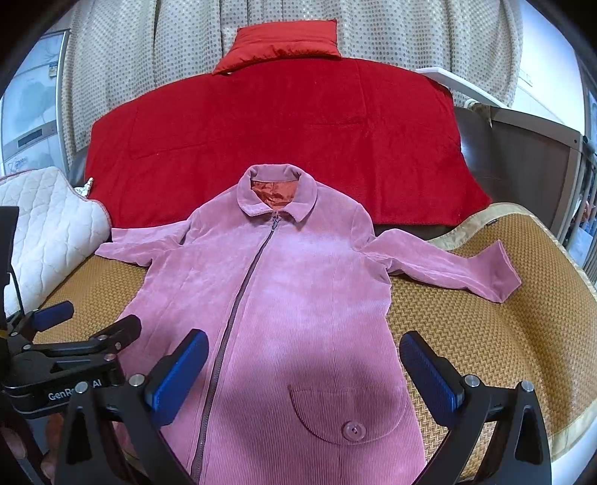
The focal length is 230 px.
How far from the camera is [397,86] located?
0.494m

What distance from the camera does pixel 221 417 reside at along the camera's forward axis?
0.533 feet

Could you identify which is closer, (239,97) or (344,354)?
(344,354)

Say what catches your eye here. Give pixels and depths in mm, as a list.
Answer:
- mat (467, 329): 264 mm

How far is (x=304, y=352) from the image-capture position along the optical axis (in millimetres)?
239

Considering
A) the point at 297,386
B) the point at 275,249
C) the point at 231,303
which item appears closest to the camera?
the point at 297,386

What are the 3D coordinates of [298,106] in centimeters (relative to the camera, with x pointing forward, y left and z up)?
(52.1, 0.1, 35.1)

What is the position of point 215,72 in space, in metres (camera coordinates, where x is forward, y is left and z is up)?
(0.529, 0.253, 0.526)

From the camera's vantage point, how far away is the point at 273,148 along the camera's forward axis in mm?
532

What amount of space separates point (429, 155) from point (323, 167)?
0.286m

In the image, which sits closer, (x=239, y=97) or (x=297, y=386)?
(x=297, y=386)

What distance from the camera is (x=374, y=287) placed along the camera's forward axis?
1.092 feet

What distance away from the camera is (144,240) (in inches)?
18.68

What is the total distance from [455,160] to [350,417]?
2.108 feet

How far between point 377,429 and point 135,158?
844 mm

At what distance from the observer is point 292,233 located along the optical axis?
1.552 feet

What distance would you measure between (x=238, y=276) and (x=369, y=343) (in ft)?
0.674

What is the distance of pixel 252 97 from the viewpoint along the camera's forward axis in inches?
20.87
